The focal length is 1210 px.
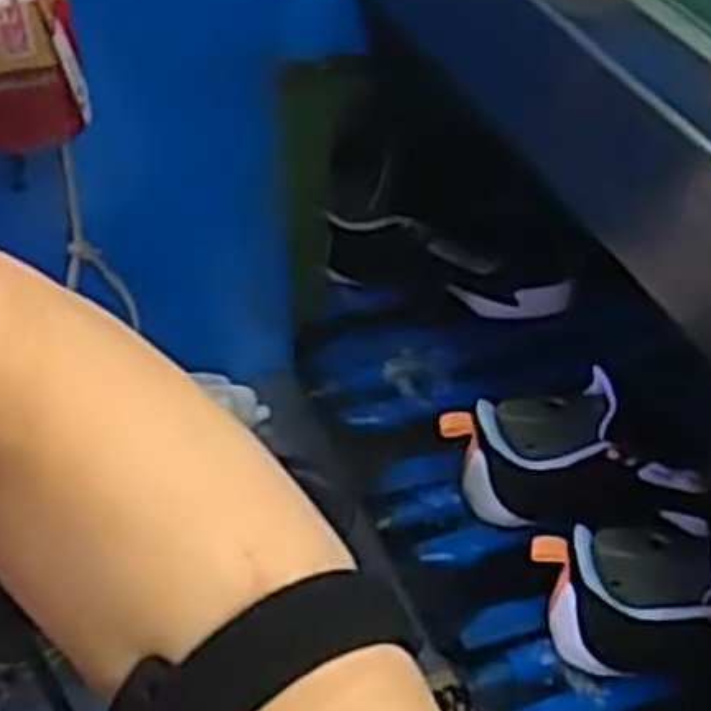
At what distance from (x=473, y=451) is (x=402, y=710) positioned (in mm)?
506

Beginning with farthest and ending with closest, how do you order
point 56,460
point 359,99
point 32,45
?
1. point 359,99
2. point 32,45
3. point 56,460

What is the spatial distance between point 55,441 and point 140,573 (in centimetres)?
3.7

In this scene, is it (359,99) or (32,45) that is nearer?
(32,45)

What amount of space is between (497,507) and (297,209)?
0.322 metres

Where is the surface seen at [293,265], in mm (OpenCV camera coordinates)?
(-50, -74, 1002)

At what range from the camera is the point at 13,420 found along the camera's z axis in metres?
0.296

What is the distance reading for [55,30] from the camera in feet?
1.997

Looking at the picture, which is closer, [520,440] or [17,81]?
[17,81]

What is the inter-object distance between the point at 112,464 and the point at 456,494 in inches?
21.45

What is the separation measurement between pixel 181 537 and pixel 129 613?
0.022 meters

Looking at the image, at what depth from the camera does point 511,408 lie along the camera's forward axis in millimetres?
765

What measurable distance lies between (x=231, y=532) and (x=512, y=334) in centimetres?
67.9

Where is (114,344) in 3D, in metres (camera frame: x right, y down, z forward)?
(-0.064, -0.003, 0.332)

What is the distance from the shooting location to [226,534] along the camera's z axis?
295 millimetres

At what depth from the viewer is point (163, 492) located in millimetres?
295

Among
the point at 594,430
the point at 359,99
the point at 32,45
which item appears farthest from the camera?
the point at 359,99

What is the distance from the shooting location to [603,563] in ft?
2.237

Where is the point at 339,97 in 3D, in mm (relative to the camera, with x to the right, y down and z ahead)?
(-11, -197, 919)

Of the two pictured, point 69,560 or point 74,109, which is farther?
point 74,109

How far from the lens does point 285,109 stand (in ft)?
3.055

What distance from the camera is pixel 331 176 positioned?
0.970 m

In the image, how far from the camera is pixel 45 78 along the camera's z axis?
2.049ft
